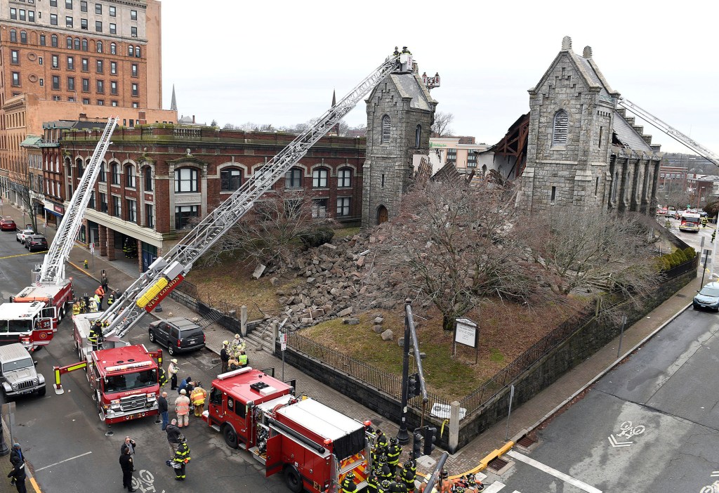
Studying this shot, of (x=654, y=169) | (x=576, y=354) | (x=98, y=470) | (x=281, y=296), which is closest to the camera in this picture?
(x=98, y=470)

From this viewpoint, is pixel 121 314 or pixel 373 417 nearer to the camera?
pixel 373 417

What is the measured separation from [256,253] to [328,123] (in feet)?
38.3

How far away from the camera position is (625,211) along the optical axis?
3975 centimetres

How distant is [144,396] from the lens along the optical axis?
19547mm

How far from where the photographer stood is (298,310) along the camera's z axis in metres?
30.6

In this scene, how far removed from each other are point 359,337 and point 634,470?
1274 centimetres

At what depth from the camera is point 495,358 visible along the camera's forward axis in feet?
75.9

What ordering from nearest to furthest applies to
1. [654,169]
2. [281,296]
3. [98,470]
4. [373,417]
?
[98,470]
[373,417]
[281,296]
[654,169]

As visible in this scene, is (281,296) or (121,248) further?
(121,248)

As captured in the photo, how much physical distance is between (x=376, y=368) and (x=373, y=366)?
233 mm

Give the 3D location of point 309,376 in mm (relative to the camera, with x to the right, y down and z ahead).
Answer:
(-2281, 5918, 24062)

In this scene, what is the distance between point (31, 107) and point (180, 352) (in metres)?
62.4

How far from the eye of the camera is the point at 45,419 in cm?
2000

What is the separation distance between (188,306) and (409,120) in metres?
22.0

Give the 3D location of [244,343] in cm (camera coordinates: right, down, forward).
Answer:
(-548, 464, 2527)

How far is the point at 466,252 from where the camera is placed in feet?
78.0

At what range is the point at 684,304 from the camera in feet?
119

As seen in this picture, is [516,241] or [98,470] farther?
[516,241]

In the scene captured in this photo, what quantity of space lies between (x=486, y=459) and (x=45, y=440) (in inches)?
603

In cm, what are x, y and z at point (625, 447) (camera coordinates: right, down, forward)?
(954, 722, 1900)

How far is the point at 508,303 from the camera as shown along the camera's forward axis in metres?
26.9

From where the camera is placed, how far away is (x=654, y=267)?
33.7 metres
